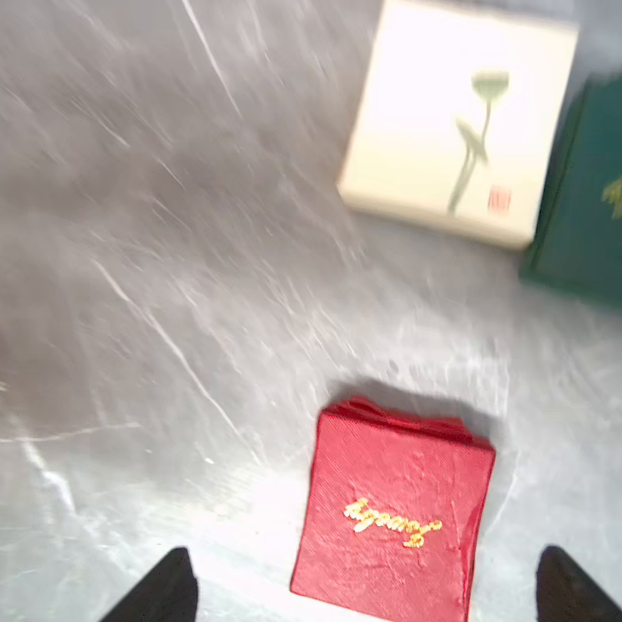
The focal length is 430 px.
**Estimate depth: the red jewelry box @ (x=401, y=469). Measure in centimetres. Leave out the unit.**
20.4

**Set the gripper width for the red jewelry box @ (x=401, y=469): how wide is it? Measure in centimetres. Leave out the unit.**
8.0

